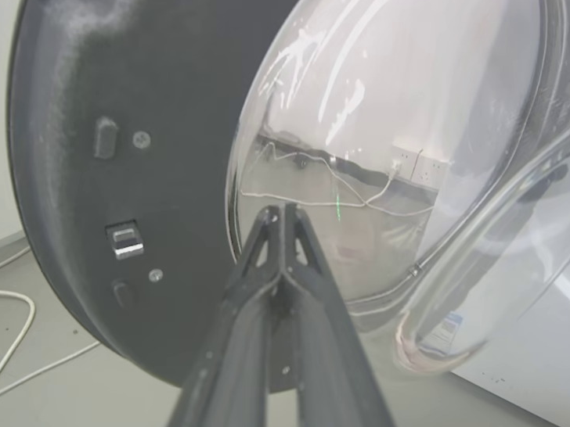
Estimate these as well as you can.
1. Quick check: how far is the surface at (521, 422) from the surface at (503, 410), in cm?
3
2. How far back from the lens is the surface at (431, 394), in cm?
66
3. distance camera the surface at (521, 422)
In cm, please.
62
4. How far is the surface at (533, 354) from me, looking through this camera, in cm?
56
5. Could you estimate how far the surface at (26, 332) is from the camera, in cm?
71
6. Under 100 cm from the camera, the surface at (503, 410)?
yes
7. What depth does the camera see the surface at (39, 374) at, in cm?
64
